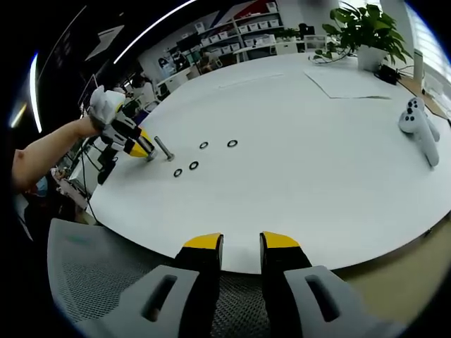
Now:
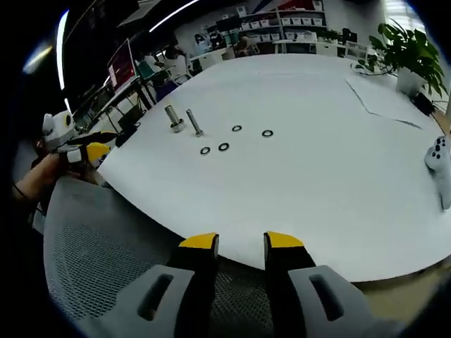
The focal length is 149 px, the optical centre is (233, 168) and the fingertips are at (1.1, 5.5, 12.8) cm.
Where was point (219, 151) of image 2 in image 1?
[190, 170]
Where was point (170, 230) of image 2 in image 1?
[164, 255]
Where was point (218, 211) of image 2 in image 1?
[202, 227]
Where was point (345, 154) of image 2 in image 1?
[314, 144]
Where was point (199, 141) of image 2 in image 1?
[172, 165]
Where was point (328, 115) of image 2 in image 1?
[291, 110]
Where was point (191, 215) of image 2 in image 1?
[178, 236]
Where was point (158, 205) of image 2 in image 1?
[147, 234]
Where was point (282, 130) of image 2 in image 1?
[247, 136]
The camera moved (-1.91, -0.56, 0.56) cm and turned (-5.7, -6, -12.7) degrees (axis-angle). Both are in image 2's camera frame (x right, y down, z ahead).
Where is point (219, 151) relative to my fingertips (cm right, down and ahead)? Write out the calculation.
Match in image 1: (190, 170)
Lens distortion: too large to triangulate
Estimated depth ≈ 25.1 cm
Right of the camera ≈ -2.5 cm
Down from the camera ≈ -3.0 cm
Offset = (right, down, depth) − fingertips = (-2.5, -3.0, 25.1) − (1.1, 5.5, 12.8) = (-3.6, -8.5, 12.3) cm
Between the fingers? no
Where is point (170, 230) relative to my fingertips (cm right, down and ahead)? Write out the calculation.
Match in image 1: (164, 255)
Lens distortion: too large to triangulate
Estimated depth ≈ 17.6 cm
Right of the camera ≈ -8.6 cm
Down from the camera ≈ 8.4 cm
Offset = (right, down, depth) − fingertips = (-8.6, 8.4, 17.6) − (1.1, 5.5, 12.8) = (-9.7, 2.9, 4.8) cm
Between the fingers? no
